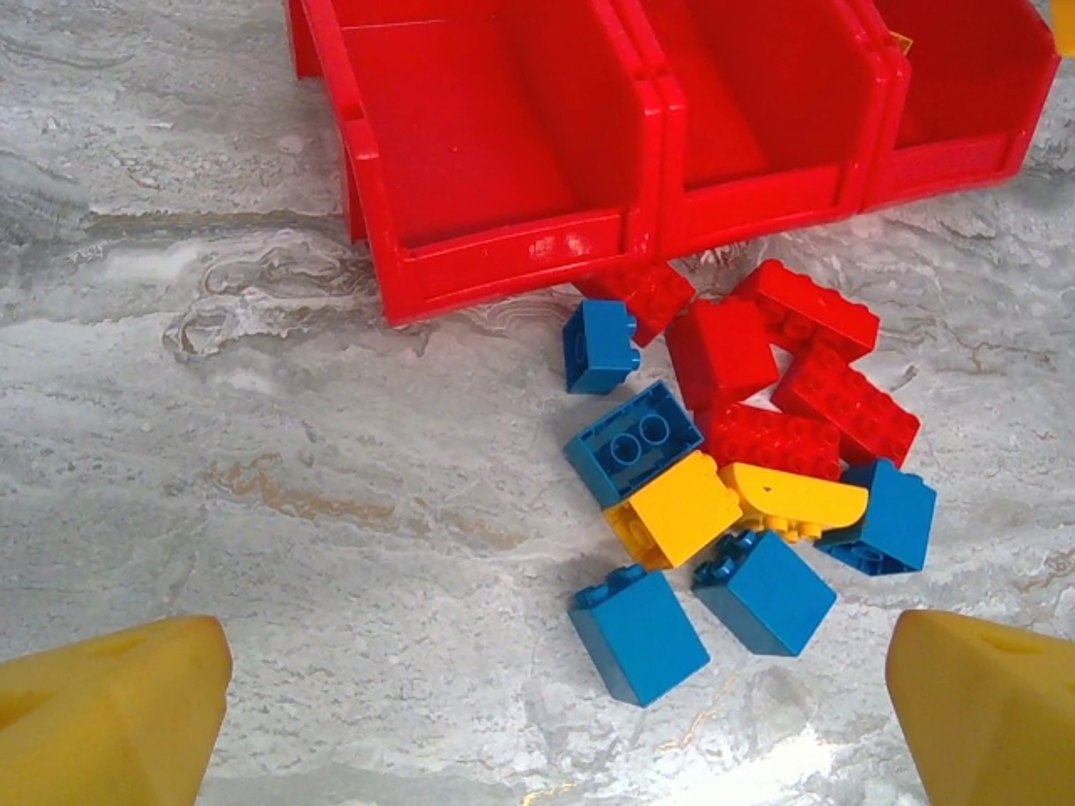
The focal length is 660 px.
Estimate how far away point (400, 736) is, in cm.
23.6
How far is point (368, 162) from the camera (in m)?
0.219
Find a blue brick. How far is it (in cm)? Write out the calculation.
Position in the image: (617, 454)
Opposite edges: (583, 478), (683, 409)
Apparent size = √((683 − 583)² + (478 − 409)²) = 121 px
True size ≈ 5.2 cm
Distance = focal length × true size ÷ apparent size = 660 × 5.2 ÷ 121 = 28.4 cm
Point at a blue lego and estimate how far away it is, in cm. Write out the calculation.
Position in the image: (632, 625)
Opposite edges: (606, 579), (668, 689)
Apparent size = √((668 − 606)² + (689 − 579)²) = 126 px
True size ≈ 4.4 cm
Distance = focal length × true size ÷ apparent size = 660 × 4.4 ÷ 126 = 23.0 cm
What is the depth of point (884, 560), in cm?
28.9
